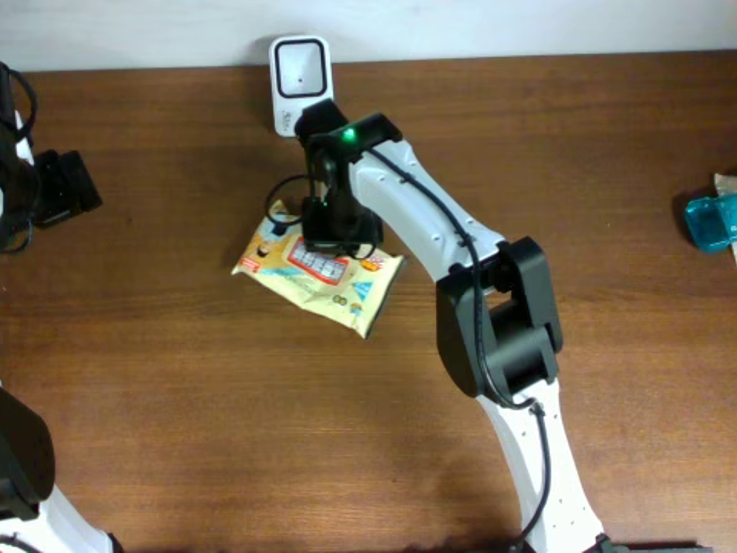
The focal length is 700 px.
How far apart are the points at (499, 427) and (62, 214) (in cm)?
48.0
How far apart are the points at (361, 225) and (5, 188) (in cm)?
41.5
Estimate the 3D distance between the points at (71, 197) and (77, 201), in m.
0.008
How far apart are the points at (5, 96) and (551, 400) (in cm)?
56.1
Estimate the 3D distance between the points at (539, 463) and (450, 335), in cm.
15.3
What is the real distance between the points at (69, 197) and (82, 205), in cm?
2.2
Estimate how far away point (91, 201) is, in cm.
73.9
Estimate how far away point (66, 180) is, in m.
0.72
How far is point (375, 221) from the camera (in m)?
0.88
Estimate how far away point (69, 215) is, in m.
0.73
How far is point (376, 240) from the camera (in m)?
0.87
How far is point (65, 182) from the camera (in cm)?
71.9
